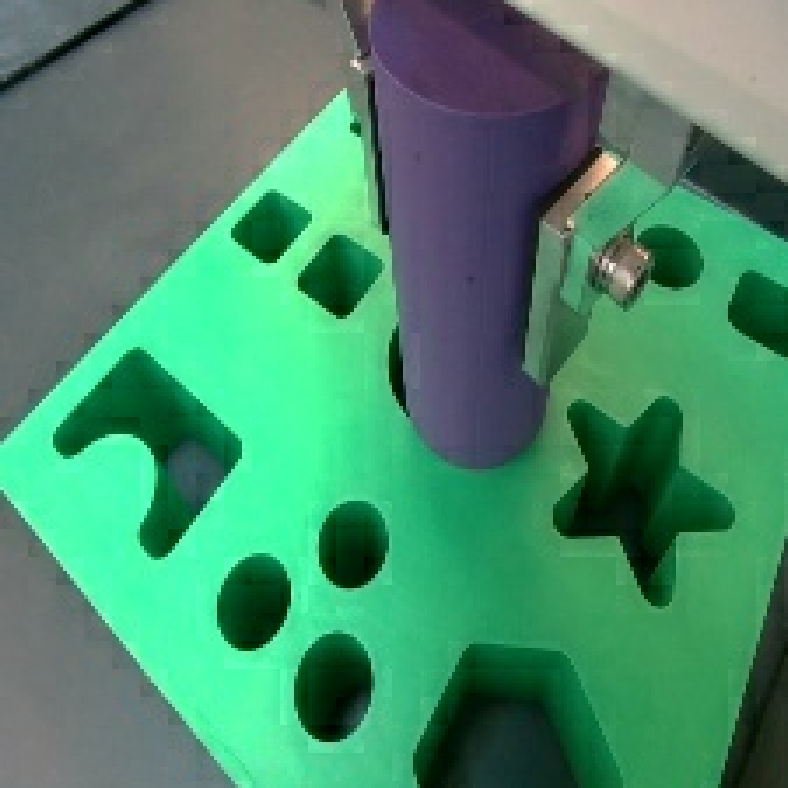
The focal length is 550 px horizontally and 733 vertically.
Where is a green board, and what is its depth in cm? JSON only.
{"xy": [323, 621], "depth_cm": 16.0}
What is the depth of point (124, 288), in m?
0.289
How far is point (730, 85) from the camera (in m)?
0.069
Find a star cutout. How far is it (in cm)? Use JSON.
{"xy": [635, 488], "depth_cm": 22.3}
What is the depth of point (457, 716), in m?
0.186
